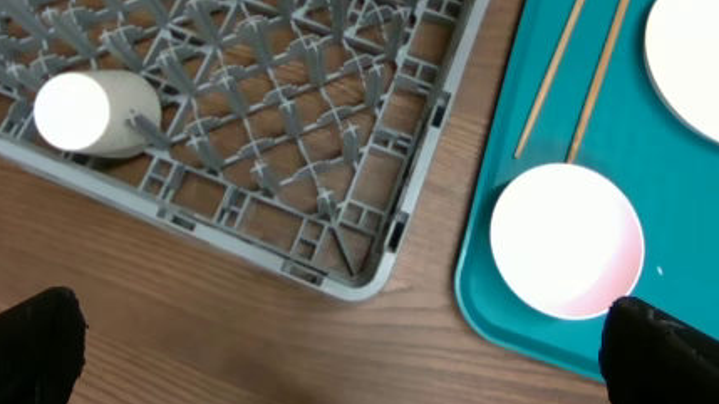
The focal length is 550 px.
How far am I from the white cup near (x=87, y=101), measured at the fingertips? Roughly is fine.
roughly 0.35 m

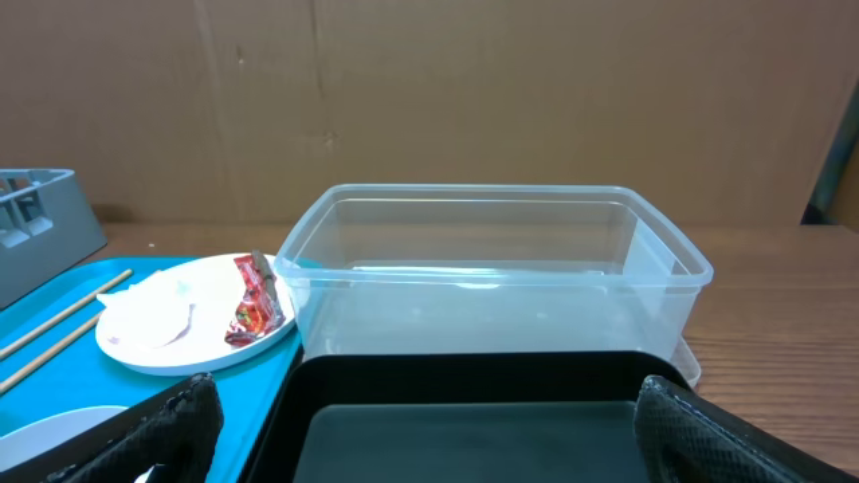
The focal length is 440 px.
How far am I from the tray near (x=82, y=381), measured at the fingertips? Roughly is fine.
roughly 0.38 m

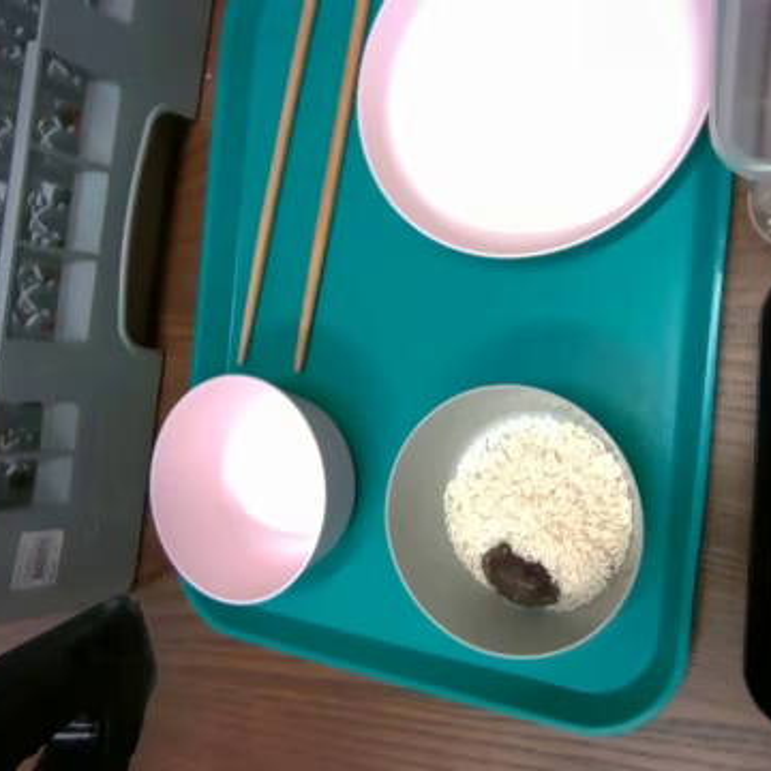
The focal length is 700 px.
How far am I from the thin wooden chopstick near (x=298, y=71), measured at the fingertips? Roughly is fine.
roughly 0.40 m

